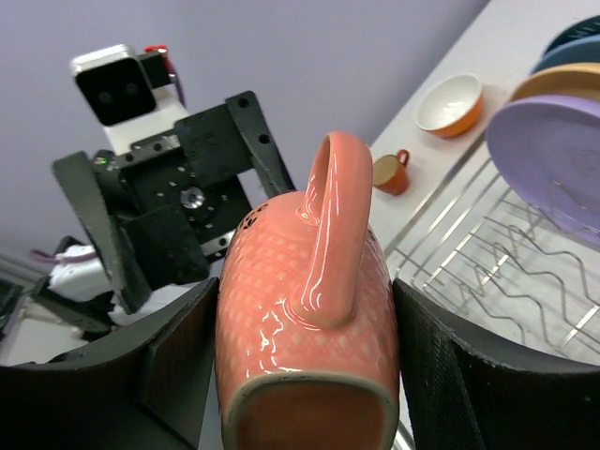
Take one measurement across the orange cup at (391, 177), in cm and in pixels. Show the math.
True span ≈ 6.9 cm
Opposite edges: (391, 155), (391, 194)
Span in the image = 194 − 155 = 39 px
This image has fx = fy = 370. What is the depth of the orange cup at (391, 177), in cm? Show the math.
Distance = focal length × true span / span in the image = 370 × 6.9 / 39 = 65.5 cm
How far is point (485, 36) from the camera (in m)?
0.707
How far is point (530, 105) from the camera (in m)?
0.322
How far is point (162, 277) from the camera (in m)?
0.238
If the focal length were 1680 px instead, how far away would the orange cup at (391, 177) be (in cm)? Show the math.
Distance = focal length × true span / span in the image = 1680 × 6.9 / 39 = 297.2 cm
